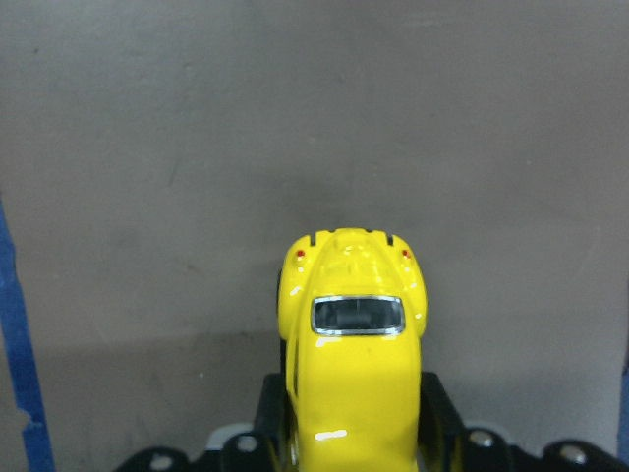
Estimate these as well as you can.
Could you estimate how far the point at 614,377 is from the camera? Tell me briefly.
Answer:
18.4 cm or so.
Could you estimate how far the point at 458,324 is from the camera? Tell me briefly.
Answer:
17.7 cm or so.
Could you estimate how far the point at 317,377 is from the camera? Tell me briefly.
Answer:
13.1 cm or so.
